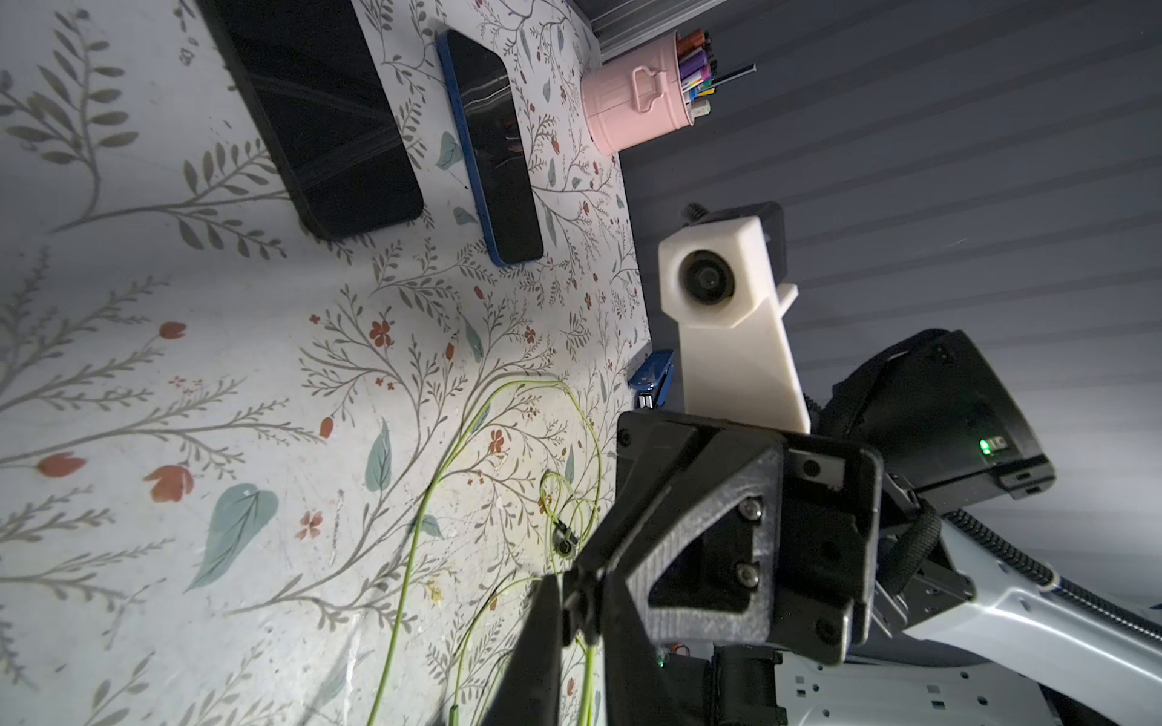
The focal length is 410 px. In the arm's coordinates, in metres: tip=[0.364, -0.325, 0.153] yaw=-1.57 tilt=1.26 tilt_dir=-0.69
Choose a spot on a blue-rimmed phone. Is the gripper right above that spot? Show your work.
Blue-rimmed phone: at (489, 152)
Going straight down, the gripper lands at: (260, 568)
Offset right in the image ≈ 0.077 m
Offset up in the image ≈ 0.251 m
Image right, in the arm's axes = (cos(yaw), sin(yaw)) = (cos(-1.57), sin(-1.57)) = (0.001, -1.000)
Image up, in the arm's axes = (-sin(yaw), cos(yaw)) = (1.000, 0.001)
Move = offset right × image right + offset up × image up = 0.077 × (0.001, -1.000) + 0.251 × (1.000, 0.001) = (0.251, -0.077) m
Target = tip + move = (0.364, -0.325) + (0.251, -0.077) = (0.615, -0.402) m
Length of the move = √(0.251² + (-0.077)²) = 0.263 m
Lined up (within 0.02 m)? 0.263 ≥ 0.02, so no
